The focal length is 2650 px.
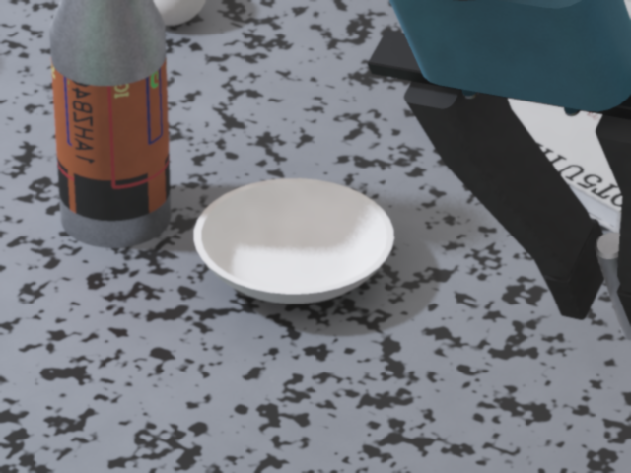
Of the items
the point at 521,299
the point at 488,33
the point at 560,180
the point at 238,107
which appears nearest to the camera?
the point at 488,33

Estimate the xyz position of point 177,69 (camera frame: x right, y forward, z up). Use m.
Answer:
(-0.068, 1.315, 0.083)

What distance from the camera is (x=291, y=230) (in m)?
1.19

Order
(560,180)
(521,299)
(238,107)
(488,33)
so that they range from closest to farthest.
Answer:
(488,33), (560,180), (521,299), (238,107)

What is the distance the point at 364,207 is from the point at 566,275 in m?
0.34

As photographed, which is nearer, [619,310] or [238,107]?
[619,310]

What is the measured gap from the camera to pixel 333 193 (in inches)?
47.05

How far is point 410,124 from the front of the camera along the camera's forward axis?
1275 mm

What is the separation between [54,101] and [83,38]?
0.147 ft

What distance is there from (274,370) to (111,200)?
4.61 inches

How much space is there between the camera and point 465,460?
107.1cm

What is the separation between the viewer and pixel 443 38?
2.525 feet

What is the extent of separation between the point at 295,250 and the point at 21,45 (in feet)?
0.75

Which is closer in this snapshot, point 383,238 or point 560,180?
point 560,180

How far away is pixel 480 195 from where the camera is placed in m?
0.84

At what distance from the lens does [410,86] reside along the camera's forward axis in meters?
0.81

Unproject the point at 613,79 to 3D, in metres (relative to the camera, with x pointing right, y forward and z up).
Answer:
(0.085, 0.757, 0.045)

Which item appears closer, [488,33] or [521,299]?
[488,33]

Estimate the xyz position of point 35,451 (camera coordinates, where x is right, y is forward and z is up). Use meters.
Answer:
(-0.113, 1.074, -0.087)

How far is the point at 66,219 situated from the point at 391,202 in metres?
0.15

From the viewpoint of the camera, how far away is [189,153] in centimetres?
125.4

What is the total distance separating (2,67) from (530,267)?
0.30 m

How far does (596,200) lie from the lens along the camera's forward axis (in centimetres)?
120.6
